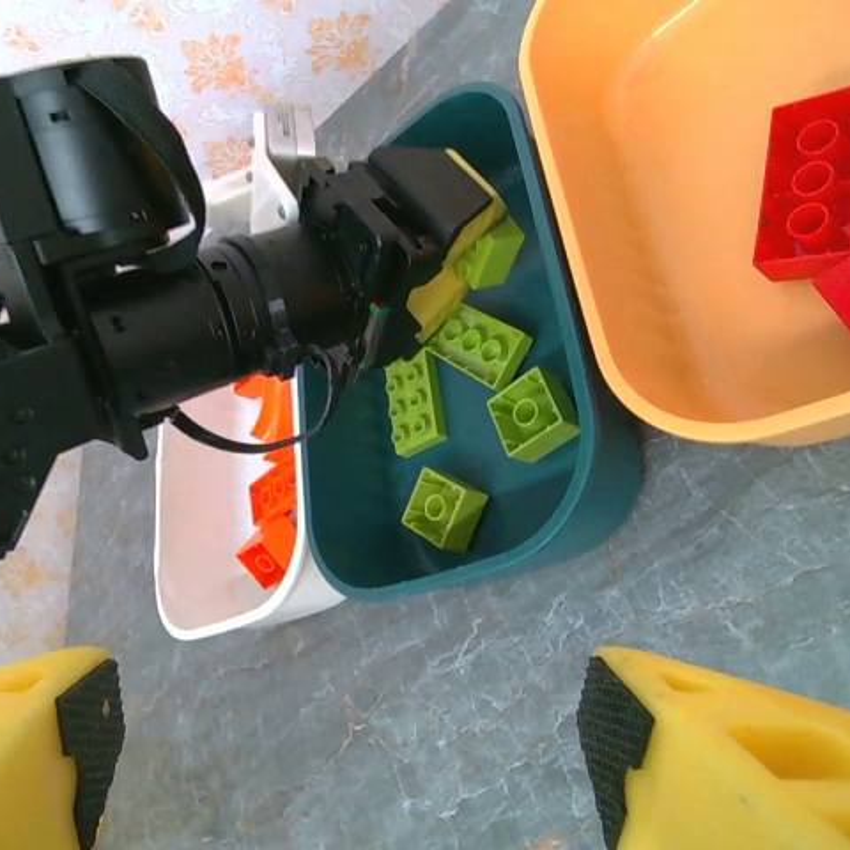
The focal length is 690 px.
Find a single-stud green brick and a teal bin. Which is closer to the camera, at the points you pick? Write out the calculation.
Single-stud green brick: at (535, 415), depth ≈ 31.3 cm
Teal bin: at (369, 553), depth ≈ 35.7 cm
Depths: 31.3 < 35.7
Closer to the camera: single-stud green brick
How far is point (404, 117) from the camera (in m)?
0.49
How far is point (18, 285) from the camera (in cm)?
23.1
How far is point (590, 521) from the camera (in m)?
0.26
